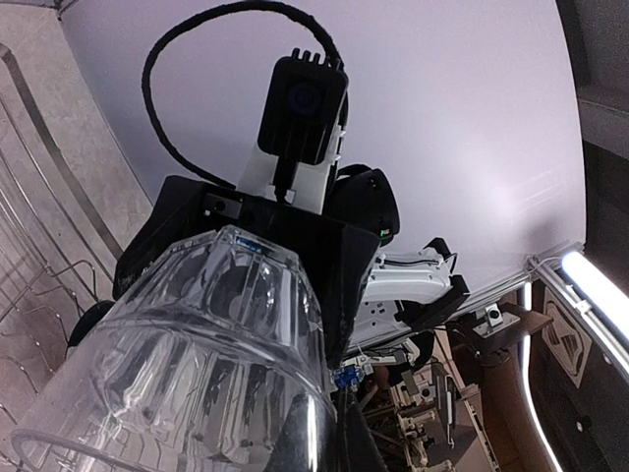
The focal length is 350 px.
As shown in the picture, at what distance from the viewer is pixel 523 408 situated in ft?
13.309

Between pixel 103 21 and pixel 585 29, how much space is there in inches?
121.51

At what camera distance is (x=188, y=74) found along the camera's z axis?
0.557 meters

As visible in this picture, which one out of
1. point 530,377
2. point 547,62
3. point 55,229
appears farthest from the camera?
point 530,377

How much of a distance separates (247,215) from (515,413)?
5782mm

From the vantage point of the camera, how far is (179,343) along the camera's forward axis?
7.6 centimetres

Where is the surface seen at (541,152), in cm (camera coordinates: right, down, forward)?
(51.4, -19.1, 66.2)

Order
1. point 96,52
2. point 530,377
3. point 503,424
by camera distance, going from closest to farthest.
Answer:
point 96,52
point 530,377
point 503,424

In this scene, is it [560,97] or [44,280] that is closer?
[44,280]

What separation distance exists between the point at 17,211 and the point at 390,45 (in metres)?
0.624

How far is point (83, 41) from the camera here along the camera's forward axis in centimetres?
49.7

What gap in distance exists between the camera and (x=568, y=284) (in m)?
0.668

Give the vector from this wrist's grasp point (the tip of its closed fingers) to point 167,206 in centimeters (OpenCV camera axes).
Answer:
(-6.7, -6.4, 5.0)

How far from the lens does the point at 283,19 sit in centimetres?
52.3

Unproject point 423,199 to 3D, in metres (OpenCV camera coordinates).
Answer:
(0.225, -0.079, 0.703)

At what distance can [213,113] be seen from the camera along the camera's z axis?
0.596 meters

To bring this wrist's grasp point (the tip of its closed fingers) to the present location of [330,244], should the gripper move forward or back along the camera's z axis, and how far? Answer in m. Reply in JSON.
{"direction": "forward", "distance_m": 0.075}

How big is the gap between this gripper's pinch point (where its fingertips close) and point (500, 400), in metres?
5.765

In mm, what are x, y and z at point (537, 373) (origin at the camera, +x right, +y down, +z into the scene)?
(3152, 1942, 3990)

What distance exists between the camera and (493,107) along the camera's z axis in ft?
2.013

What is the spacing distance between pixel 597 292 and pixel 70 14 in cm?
122.5

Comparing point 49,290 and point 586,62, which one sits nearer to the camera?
point 49,290

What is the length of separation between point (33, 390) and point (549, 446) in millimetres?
5698

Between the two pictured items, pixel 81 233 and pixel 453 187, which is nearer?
pixel 81 233

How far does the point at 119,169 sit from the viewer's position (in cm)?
51.7

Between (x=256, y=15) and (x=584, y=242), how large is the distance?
3.281 feet

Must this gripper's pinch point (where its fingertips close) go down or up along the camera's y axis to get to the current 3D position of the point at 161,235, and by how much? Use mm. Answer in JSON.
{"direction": "up", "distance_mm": 51}
